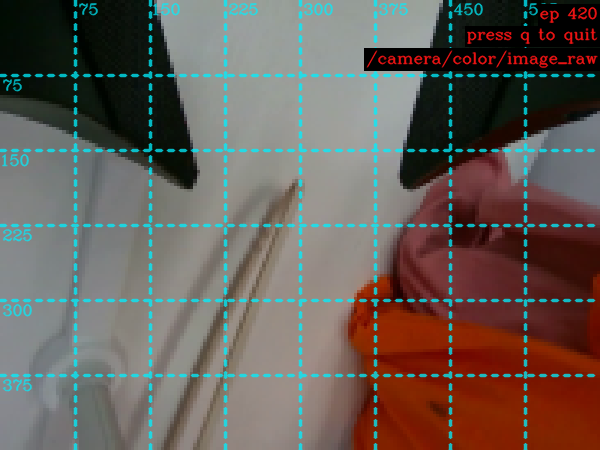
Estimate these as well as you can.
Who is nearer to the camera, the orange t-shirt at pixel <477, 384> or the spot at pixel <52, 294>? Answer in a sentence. It looks like the spot at pixel <52, 294> is nearer.
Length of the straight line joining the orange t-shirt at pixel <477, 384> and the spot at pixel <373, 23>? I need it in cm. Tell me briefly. ~35.4 centimeters
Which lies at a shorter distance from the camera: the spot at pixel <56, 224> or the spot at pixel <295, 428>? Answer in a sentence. The spot at pixel <56, 224> is closer.
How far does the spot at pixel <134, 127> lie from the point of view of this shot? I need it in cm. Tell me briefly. Roughly 9.9 centimeters.
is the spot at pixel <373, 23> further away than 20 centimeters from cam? Yes.
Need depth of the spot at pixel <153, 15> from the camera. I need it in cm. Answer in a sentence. The camera is 11.1 centimeters from the spot at pixel <153, 15>.
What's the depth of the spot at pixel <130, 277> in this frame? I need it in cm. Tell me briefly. 29.2 centimeters, roughly.
